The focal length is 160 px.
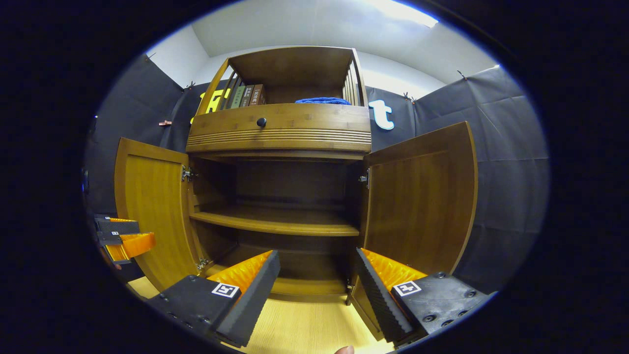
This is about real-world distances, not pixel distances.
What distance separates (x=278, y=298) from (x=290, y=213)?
400 millimetres

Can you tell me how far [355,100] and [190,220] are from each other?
757 mm

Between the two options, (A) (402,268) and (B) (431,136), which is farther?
(B) (431,136)

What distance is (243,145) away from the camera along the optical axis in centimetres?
36.4

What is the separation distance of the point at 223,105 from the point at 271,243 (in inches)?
32.71

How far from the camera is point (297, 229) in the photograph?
0.405m

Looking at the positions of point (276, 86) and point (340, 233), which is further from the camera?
point (276, 86)

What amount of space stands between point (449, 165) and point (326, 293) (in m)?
0.566

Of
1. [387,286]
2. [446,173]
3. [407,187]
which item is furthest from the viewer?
[407,187]

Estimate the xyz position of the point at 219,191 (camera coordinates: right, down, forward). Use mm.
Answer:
(-399, 50, 564)

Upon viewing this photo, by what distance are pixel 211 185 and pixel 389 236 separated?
0.598 m

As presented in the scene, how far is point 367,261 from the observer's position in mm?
113

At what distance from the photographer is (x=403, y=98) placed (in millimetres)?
1069

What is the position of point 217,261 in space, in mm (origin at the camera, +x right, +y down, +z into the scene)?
(-424, 397, 499)

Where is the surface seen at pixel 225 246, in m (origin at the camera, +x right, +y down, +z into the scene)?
(-0.427, 0.351, 0.600)

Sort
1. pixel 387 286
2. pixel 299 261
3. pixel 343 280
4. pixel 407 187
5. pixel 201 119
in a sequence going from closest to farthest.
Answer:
pixel 387 286
pixel 407 187
pixel 201 119
pixel 343 280
pixel 299 261

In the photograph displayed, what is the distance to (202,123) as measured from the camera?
357 mm

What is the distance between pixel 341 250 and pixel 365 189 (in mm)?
569

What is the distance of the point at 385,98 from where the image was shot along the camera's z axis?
104.7 cm

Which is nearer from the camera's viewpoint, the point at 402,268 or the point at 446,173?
the point at 402,268

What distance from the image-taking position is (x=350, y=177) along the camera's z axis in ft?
1.964

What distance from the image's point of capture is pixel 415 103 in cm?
104.7

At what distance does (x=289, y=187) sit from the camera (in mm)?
739
